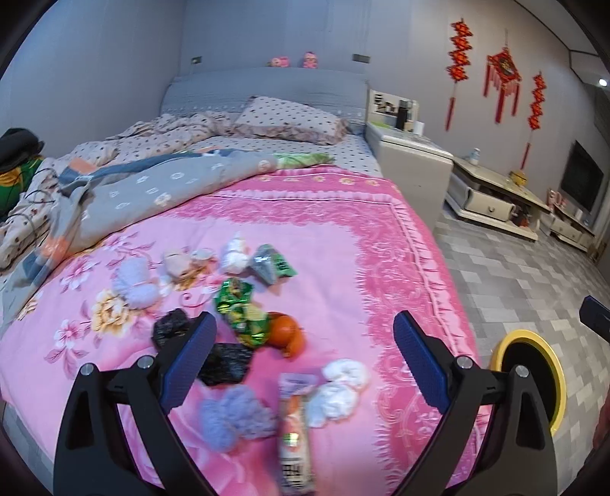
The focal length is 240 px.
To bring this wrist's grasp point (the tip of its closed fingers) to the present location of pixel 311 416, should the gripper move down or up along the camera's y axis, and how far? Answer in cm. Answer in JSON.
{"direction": "down", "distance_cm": 12.3}

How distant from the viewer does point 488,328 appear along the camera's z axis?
2.842 feet

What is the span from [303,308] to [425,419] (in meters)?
0.224

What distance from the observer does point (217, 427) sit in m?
0.143

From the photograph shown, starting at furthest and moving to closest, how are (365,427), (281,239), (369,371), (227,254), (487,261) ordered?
1. (487,261)
2. (281,239)
3. (227,254)
4. (369,371)
5. (365,427)

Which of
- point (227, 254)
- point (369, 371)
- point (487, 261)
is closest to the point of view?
point (369, 371)

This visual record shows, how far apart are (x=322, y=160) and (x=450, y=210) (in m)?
1.648

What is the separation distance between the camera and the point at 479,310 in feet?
3.160

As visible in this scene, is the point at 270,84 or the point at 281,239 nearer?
the point at 281,239

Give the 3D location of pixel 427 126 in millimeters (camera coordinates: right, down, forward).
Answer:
(1244, -1239, 1928)

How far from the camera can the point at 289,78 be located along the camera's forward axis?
168.0cm

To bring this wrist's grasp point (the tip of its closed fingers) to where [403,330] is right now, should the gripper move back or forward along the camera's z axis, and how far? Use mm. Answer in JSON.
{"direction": "back", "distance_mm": 29}

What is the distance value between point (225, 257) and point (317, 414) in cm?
28.1

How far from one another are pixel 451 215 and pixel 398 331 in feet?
7.168

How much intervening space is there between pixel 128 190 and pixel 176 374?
0.747 metres

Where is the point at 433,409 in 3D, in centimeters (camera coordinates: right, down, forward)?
(14.3, 18.2, 18.8)

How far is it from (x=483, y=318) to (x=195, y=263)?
128.8cm

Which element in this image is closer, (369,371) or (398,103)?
(369,371)

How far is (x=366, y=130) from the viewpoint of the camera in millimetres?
1683

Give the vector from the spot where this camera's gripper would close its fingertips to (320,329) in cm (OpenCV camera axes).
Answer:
(1.8, 7.3, 16.6)

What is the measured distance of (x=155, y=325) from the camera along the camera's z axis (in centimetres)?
22.9

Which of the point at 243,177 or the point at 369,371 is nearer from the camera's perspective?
the point at 369,371

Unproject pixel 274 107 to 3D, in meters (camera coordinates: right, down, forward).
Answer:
(-0.236, -1.048, 1.523)

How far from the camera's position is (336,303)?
1.101 ft

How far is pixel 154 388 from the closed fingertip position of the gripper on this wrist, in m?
0.091

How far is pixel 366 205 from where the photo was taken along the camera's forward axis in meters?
0.583

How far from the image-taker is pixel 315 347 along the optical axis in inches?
10.73
